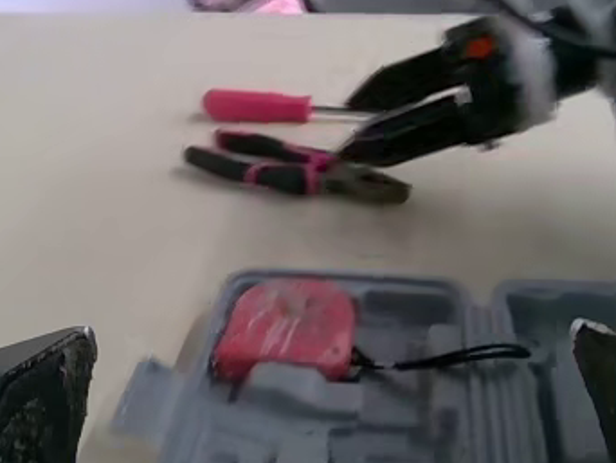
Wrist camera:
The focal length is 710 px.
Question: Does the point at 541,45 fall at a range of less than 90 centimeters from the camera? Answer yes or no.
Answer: Yes.

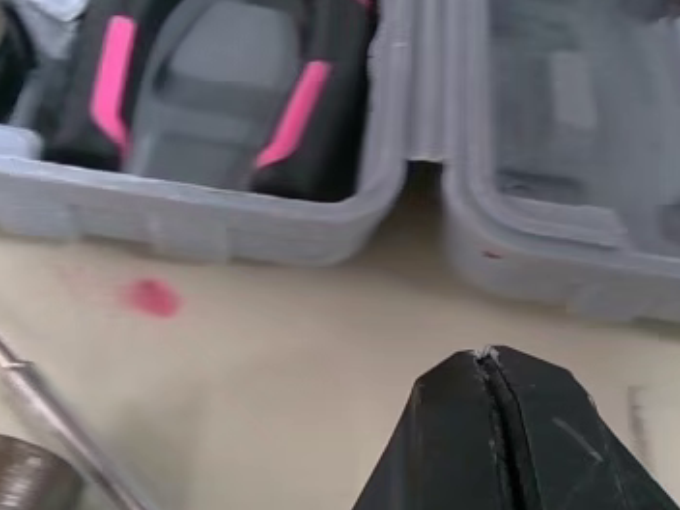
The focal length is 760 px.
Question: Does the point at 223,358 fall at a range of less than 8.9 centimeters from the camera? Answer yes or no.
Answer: No.

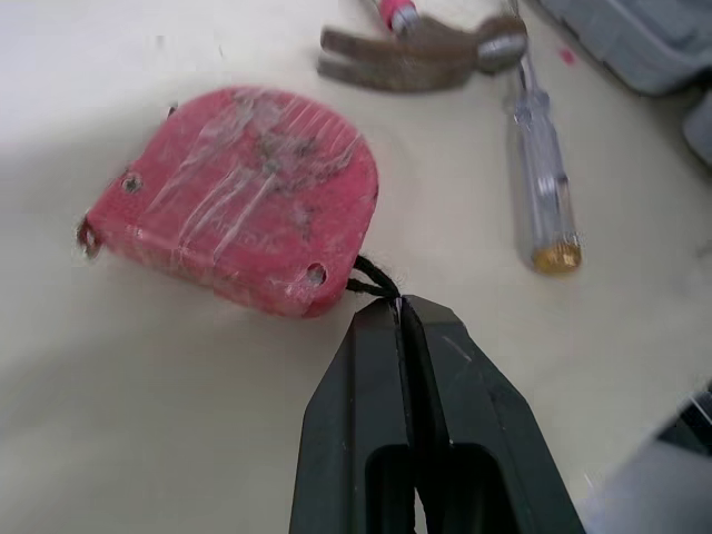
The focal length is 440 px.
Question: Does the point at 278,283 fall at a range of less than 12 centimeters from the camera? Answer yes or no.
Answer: Yes.

